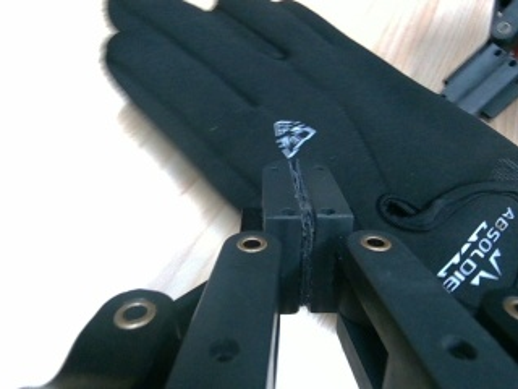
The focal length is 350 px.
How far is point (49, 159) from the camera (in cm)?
13.4
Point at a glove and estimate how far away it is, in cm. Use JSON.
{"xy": [261, 89], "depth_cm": 12.6}
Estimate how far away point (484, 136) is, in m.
0.136
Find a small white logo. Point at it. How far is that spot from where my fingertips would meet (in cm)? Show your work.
Where the fingertips would meet: at (298, 200), depth ≈ 11.2 cm
Small white logo: at (293, 133), depth ≈ 11.8 cm
Forward = object depth - fingertip depth = 11.8 - 11.2 = 0.6 cm
Right of the fingertips ≈ -0.1 cm
Down from the fingertips ≈ -2.2 cm
Total distance = √(forward² + right² + down²) = √(0.6² + (-0.1)² + (-2.2)²) = 2.3 cm
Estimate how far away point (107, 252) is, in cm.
12.3
